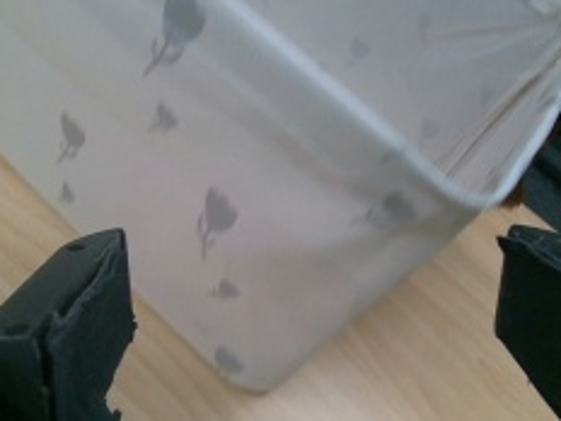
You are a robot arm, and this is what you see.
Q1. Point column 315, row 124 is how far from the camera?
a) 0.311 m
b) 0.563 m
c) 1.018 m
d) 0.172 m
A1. d

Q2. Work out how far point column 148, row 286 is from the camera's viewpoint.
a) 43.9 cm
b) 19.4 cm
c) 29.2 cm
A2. c

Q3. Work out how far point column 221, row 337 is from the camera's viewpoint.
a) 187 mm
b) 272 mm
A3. b

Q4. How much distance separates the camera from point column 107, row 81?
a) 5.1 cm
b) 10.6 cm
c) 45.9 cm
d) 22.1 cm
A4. d

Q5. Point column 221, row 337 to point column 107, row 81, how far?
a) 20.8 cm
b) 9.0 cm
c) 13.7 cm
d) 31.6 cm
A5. c

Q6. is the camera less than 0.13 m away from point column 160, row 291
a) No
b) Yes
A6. a

